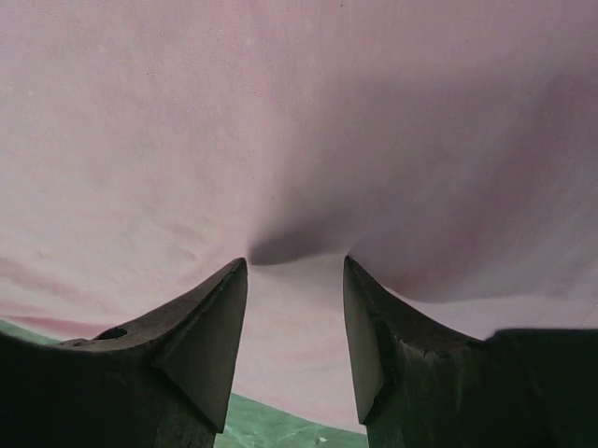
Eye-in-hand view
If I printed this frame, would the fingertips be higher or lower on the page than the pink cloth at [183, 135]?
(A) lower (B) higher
A
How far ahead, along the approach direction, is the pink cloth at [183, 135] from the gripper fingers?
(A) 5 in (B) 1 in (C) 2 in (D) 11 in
B
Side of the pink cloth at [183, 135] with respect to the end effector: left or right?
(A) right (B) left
B
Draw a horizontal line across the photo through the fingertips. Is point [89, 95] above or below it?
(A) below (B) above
B
